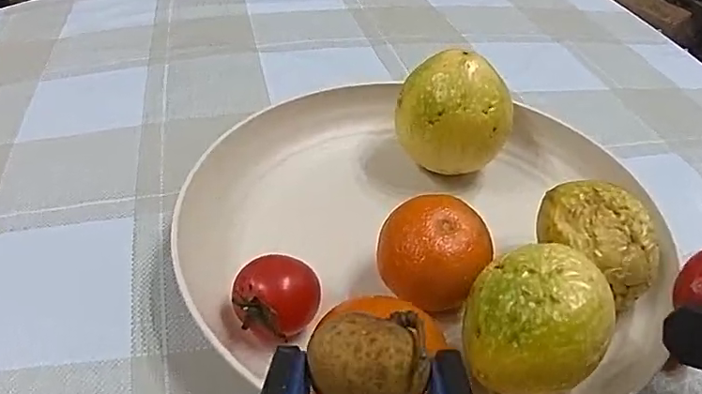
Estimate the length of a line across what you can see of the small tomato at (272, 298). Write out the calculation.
Physical size ≈ 3.7 cm
Edge pixels: (231, 298), (320, 298)
Size in pixels = 320 − 231 = 89 px
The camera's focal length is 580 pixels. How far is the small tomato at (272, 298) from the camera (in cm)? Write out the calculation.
Depth = focal length × physical size ÷ size in pixels = 580 × 3.7 ÷ 89 = 24.1 cm
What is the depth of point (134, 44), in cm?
44.4
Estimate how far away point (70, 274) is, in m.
0.268
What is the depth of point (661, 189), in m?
0.335
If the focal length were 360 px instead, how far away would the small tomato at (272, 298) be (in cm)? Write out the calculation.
Depth = focal length × physical size ÷ size in pixels = 360 × 3.7 ÷ 89 = 15.0 cm
